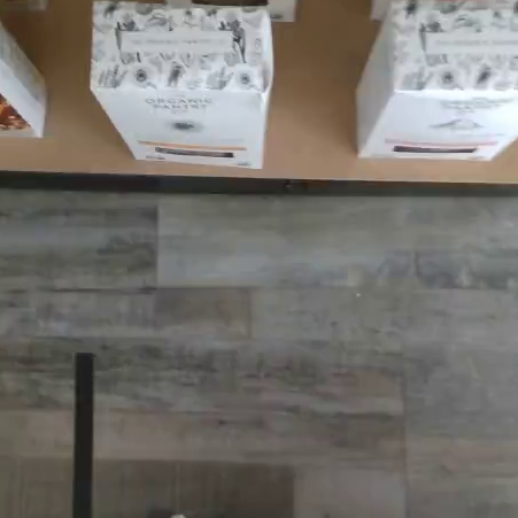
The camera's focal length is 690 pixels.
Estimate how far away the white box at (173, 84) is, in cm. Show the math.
Real size ≈ 12.4 cm
Endpoints: (90, 80), (270, 89)
Apparent size = √((270 − 90)² + (89 − 80)²) = 180 px
Depth = focal length × real size ÷ apparent size = 690 × 12.4 ÷ 180 = 47.5 cm
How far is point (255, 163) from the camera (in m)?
0.632
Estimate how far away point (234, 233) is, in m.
0.715
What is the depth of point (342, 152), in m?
0.649
